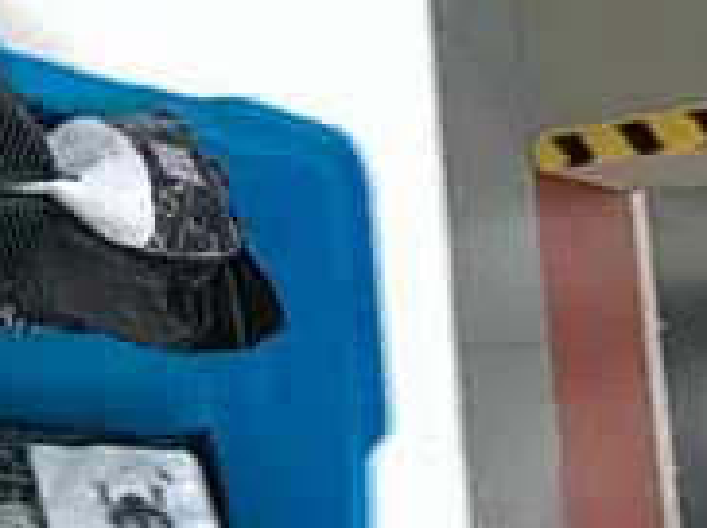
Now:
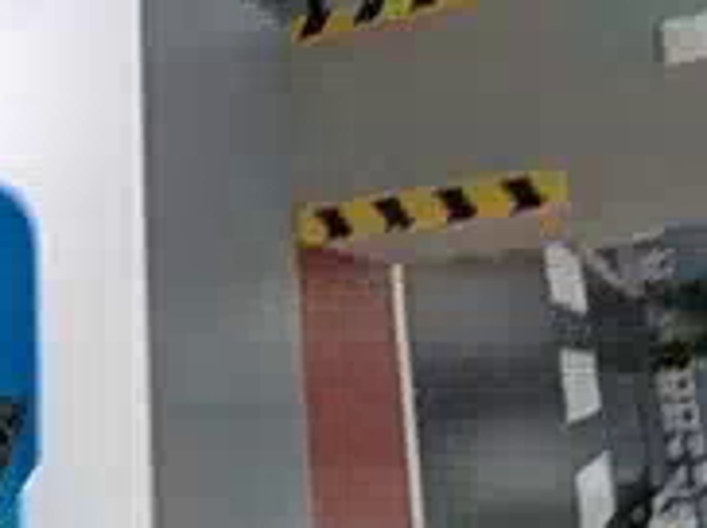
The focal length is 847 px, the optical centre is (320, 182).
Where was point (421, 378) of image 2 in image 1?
[667, 312]
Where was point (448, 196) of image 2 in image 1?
[705, 116]
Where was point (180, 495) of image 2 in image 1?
hidden
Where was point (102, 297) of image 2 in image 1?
[410, 239]
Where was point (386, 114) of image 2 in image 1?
[632, 30]
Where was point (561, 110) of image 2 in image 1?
out of view
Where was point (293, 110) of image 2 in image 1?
[527, 32]
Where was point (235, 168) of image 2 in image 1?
[470, 96]
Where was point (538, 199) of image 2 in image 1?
out of view
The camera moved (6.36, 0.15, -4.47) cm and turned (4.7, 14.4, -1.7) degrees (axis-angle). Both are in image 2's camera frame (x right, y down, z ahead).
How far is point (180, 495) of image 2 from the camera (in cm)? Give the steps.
In image 1: hidden, so can't triangulate
Depth by eye: about 182.2 cm
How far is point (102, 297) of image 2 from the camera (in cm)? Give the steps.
In image 1: (410, 239)
Lens distortion: small
Corrected for the turn = (410, 239) rotated by (-4.7, -14.4, 1.7) degrees = (193, 310)
Shift in x = 193 - 102 = 91 px
Pixels from centre = 193 - 320 = -127 px
Depth = (focal length * move right - pixels from centre * move ahead) / shift = (847 * 6.36 - (-127) * (-4.47)) / 91 = (5386.92 - 567.69) / 91 = 4819.23 / 91 = 53.0 cm
